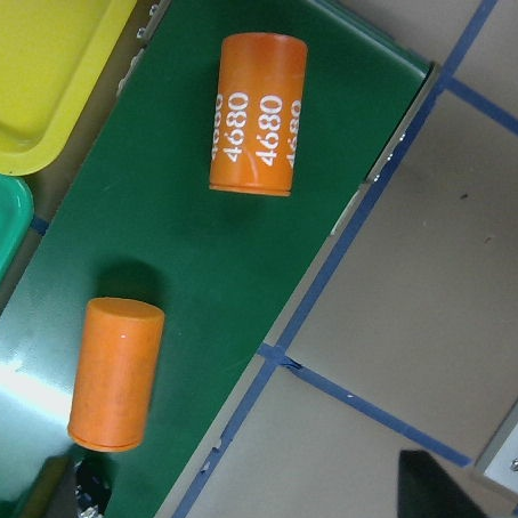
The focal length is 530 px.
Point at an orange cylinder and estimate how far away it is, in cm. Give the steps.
Position in the image: (261, 63)
Endpoints: (248, 192), (266, 33)
Span in the image = √((266 − 248)² + (192 − 33)²) = 160 px
Real span ≈ 7.9 cm
Depth = focal length × real span / span in the image = 530 × 7.9 / 160 = 26.2 cm
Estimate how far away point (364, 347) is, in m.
0.41
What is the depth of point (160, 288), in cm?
32.6
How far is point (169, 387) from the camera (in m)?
0.34
